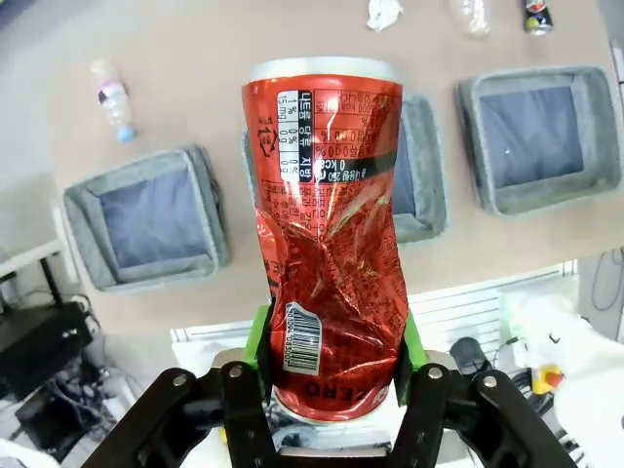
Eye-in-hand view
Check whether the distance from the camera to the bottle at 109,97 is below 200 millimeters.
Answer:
No.
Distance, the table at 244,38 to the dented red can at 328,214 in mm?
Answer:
562
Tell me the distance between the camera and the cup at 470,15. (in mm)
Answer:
483
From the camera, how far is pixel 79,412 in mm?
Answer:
1861
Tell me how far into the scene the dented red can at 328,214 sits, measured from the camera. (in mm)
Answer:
93
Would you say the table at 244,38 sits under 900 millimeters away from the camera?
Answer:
Yes.
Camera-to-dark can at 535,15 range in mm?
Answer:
431
